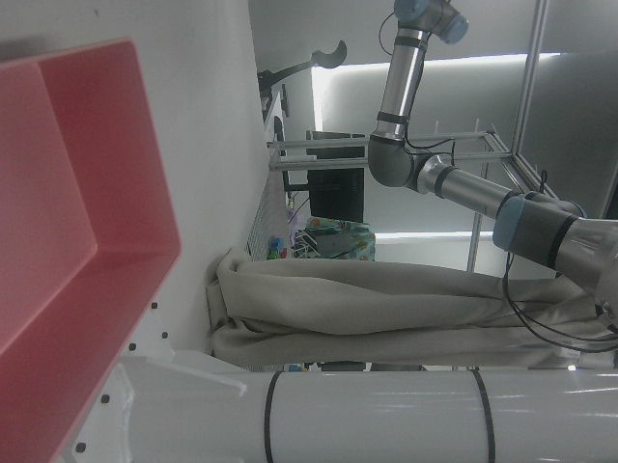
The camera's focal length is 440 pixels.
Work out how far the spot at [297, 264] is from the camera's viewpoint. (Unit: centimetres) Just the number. 99.7
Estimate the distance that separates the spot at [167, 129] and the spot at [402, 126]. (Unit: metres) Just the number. 0.628
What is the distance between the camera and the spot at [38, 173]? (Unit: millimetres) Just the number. 434
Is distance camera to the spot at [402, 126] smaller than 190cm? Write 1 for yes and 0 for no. 1
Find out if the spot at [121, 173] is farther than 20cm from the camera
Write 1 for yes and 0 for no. 1
